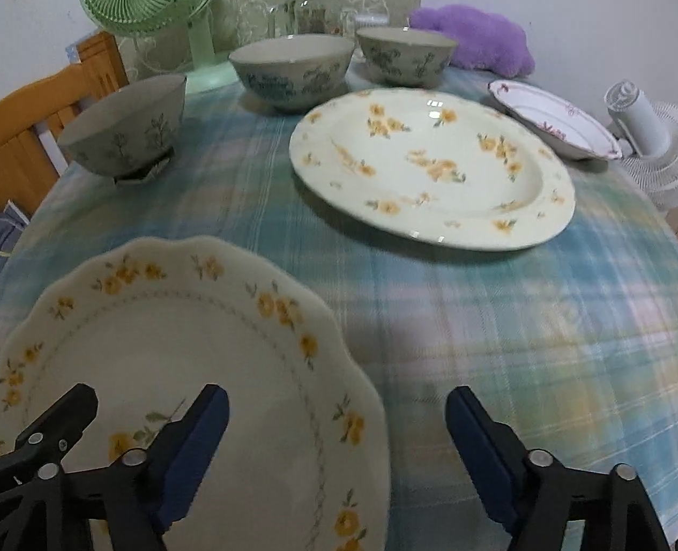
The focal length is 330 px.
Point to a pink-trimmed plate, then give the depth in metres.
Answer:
(553, 117), 0.333 metres

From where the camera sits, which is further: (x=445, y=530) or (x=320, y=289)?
(x=320, y=289)

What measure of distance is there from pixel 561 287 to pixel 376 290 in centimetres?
12.2

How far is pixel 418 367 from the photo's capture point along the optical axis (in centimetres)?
14.9

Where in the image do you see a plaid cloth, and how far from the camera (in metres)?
(526,321), 0.163 metres

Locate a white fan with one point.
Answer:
(655, 144)

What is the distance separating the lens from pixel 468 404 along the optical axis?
0.300ft

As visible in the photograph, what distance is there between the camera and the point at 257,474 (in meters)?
0.111

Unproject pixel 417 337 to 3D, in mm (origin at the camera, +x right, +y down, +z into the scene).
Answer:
(39, 31, 158)

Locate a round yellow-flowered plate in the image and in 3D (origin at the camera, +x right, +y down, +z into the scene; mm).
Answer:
[433,165], at (73, -86, 240)

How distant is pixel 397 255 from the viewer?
0.190 metres

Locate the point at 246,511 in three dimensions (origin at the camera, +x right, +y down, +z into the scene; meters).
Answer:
(-0.036, 0.091, 0.101)

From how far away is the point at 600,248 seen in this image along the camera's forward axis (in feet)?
0.655

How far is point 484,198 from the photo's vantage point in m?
0.215

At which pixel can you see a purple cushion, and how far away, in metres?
[478,40], 0.403 metres

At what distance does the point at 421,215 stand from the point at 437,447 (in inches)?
4.40

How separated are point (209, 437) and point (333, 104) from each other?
25.7cm

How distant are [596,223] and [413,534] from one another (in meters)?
0.270

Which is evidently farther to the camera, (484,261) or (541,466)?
(484,261)

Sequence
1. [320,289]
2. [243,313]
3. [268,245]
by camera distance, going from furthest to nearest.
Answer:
[268,245] → [320,289] → [243,313]

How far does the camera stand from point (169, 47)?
450 millimetres

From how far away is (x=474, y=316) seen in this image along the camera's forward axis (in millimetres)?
165
